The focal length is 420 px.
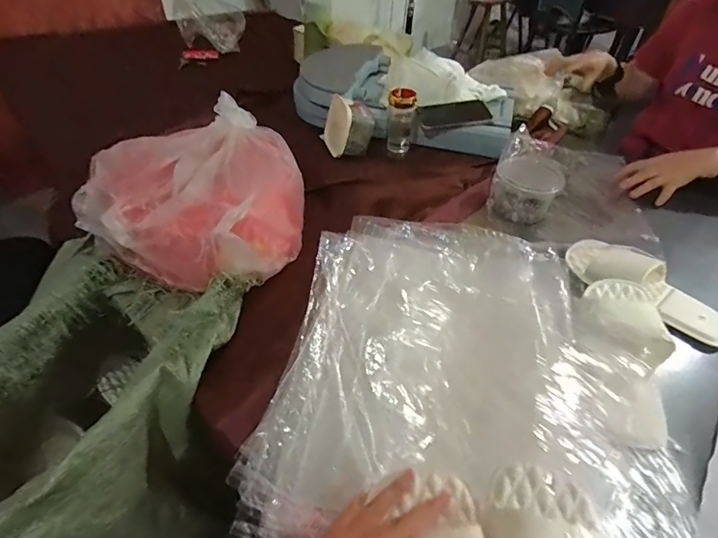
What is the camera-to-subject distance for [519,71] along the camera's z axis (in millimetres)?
1148

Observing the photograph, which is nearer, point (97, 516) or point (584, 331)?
point (97, 516)

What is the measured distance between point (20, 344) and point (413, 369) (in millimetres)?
529

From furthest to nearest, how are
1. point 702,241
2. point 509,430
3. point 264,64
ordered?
point 264,64, point 702,241, point 509,430

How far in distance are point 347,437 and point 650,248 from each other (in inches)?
22.86

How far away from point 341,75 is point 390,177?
0.338m

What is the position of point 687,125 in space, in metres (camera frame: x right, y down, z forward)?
(0.712, -0.312, 0.920)

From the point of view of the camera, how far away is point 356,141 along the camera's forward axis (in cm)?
84.7

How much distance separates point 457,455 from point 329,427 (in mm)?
133

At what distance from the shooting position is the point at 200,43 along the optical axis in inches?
48.67

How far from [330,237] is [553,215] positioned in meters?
0.418

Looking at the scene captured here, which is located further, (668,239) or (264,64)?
(264,64)

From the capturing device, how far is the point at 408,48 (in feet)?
4.088

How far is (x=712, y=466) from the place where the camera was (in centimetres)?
45.8

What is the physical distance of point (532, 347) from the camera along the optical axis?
19.77 inches

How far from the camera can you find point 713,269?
0.673 m

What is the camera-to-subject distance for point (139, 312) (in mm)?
571

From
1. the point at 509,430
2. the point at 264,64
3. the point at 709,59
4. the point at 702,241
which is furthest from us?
the point at 264,64

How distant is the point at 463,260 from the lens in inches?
23.53

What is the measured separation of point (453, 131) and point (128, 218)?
0.630m

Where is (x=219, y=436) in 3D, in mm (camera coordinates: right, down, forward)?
(-156, 187, 474)

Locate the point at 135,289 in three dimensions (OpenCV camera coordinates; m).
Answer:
(-0.319, 0.029, 0.605)

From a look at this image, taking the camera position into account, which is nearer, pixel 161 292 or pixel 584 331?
pixel 584 331
